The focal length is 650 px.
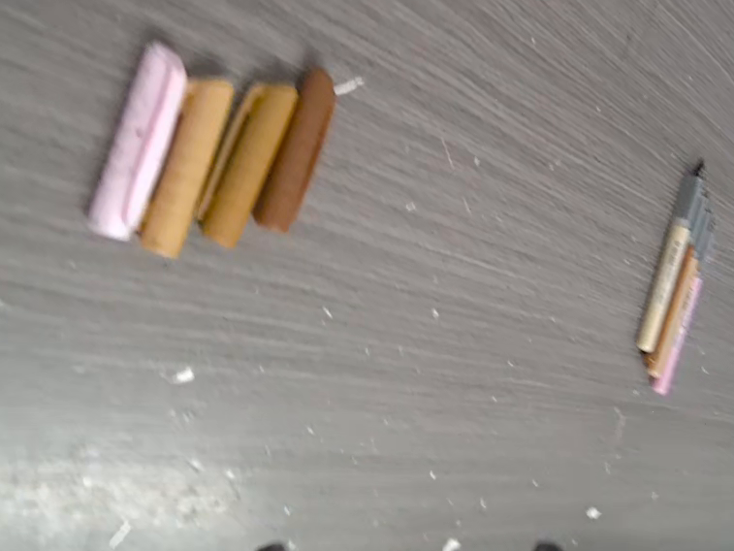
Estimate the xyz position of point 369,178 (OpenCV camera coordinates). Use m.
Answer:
(0.002, -0.039, 0.272)

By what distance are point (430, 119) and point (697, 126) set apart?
235mm

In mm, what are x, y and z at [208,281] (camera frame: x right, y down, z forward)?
(-57, 1, 242)

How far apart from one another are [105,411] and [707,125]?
399 mm

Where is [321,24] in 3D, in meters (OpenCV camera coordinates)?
(-0.017, -0.090, 0.241)

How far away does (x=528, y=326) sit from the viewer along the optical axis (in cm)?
35.9

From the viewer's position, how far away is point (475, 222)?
31.5cm

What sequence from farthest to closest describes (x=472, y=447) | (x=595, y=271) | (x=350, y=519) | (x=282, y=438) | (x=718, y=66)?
(x=718, y=66), (x=595, y=271), (x=472, y=447), (x=350, y=519), (x=282, y=438)

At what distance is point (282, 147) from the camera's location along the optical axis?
235 mm

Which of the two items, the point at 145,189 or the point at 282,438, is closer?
the point at 145,189

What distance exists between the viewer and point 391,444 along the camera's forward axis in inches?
12.52

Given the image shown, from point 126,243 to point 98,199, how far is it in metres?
0.022

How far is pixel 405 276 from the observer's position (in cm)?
29.7

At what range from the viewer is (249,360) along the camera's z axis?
0.854ft

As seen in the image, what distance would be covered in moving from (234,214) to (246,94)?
4.0 centimetres

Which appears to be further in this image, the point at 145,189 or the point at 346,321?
the point at 346,321

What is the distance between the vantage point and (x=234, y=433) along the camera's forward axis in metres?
0.264

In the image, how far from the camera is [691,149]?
419 mm

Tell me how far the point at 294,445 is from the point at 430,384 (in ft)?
0.249

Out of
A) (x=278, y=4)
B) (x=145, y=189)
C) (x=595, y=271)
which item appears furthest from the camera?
(x=595, y=271)

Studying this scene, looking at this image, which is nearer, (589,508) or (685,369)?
(589,508)

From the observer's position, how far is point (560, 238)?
358 mm

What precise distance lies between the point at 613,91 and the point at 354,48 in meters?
0.178
